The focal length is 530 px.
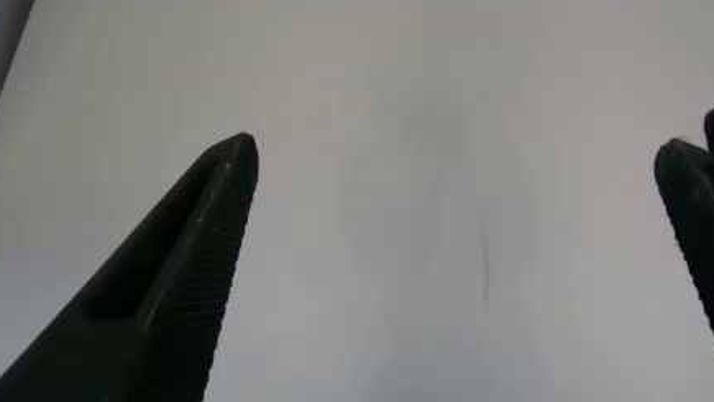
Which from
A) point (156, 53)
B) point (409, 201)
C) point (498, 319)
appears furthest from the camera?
point (156, 53)

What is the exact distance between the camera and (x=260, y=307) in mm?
395

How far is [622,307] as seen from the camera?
402mm

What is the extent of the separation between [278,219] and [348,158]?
0.241 ft

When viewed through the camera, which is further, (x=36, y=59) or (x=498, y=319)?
(x=36, y=59)

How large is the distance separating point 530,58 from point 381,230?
0.213m

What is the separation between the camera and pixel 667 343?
0.395 m

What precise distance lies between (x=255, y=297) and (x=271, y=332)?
0.090ft

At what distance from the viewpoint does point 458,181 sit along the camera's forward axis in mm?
429

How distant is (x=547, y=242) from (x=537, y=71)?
0.158 m

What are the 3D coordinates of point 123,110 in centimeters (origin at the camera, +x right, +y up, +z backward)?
(-18.3, 7.2, -43.7)

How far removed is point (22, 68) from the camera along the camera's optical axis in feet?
1.459

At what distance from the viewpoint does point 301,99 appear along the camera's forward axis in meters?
0.445

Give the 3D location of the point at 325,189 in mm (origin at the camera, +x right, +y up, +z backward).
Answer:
(-23, 9, -423)

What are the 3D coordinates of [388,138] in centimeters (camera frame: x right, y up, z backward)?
(2.7, 5.2, -43.8)

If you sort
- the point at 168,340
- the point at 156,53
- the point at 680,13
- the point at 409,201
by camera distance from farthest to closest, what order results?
the point at 680,13 > the point at 156,53 > the point at 409,201 > the point at 168,340

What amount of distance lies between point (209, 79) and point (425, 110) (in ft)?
0.596

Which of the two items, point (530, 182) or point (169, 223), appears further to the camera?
point (530, 182)

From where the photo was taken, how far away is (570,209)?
0.424 meters

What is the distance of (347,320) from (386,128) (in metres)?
0.158

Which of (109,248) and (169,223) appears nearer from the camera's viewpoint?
(169,223)

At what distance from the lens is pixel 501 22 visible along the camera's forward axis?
47.6cm

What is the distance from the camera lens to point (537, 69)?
0.462 m
